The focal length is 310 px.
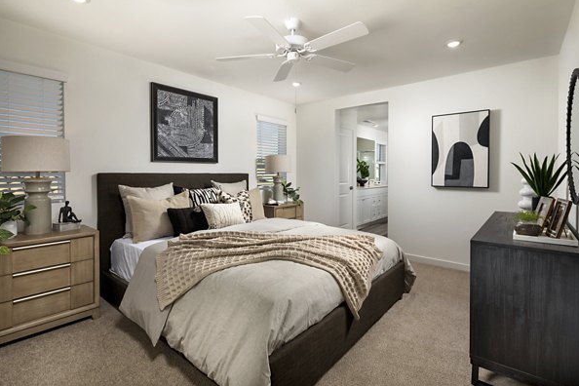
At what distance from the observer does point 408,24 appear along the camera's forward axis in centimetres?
256

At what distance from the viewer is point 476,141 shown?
12.2 feet

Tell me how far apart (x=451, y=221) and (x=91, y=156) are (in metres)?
4.27

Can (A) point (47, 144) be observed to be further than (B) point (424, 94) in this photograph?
No

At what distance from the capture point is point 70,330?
2410 millimetres

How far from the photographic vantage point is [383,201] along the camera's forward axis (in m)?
7.78

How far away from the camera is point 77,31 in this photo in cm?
273

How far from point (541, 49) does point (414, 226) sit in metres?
2.43

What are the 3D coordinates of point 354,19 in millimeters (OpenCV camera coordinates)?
(528, -1409, 2482)

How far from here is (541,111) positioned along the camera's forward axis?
3.33 metres

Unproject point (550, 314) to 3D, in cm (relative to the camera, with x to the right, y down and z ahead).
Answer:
(131, 61, 153)

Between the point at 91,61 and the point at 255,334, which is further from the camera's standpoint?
the point at 91,61

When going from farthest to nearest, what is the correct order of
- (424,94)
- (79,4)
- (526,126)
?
(424,94) → (526,126) → (79,4)

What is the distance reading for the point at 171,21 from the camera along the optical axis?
8.32 ft

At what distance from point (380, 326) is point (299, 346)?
114cm

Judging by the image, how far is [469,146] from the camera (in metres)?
3.76

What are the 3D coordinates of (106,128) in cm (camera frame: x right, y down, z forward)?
(-188, -67, 315)

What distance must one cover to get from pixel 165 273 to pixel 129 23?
6.86ft

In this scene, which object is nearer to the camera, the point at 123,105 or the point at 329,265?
the point at 329,265

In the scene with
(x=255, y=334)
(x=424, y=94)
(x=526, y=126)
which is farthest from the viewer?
(x=424, y=94)

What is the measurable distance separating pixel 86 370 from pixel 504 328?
2.48 meters

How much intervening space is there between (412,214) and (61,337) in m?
4.10

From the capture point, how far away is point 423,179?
4.21 m
